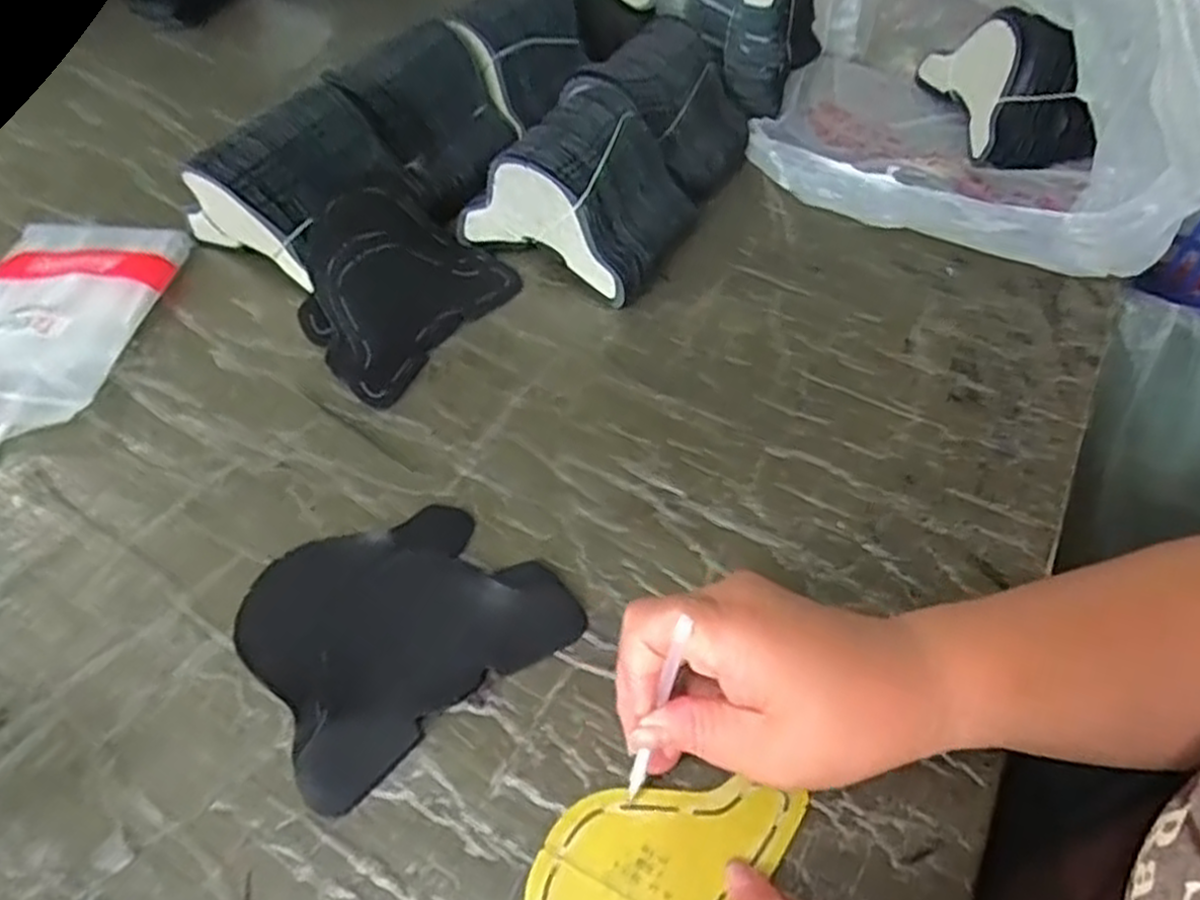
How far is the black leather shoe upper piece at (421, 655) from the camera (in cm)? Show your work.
Opposite edges: (296, 782), (563, 580)
Actual size ≈ 16.2 cm
Size in the image = sqrt((563 - 296)^2 + (782 - 580)^2) = 335 px
Focal length ≈ 800 px
Depth = focal length * actual size / size in the image = 800 * 16.2 / 335 = 38.7 cm
